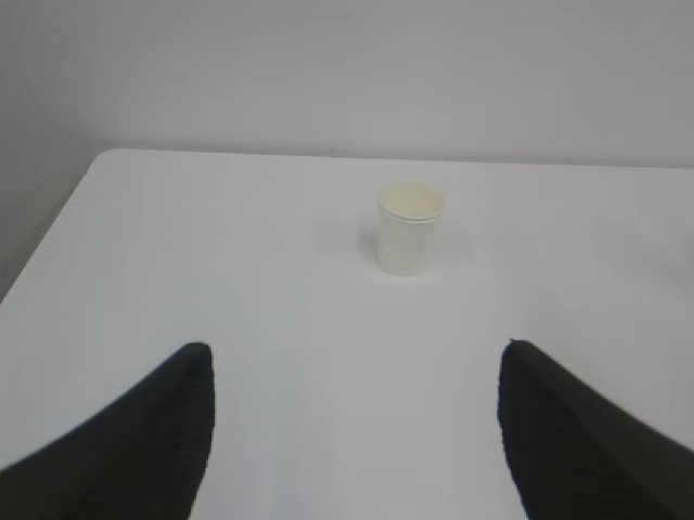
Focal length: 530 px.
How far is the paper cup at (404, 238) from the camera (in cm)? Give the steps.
Real span ≈ 10.3 cm
Opposite edges: (397, 275), (415, 183)
Span in pixels = √((415 − 397)² + (275 − 183)²) = 94 px
Distance = focal length × real span / span in pixels = 530 × 10.3 / 94 = 58.1 cm
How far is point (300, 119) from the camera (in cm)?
76.0
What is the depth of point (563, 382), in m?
0.099
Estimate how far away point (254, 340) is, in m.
0.499
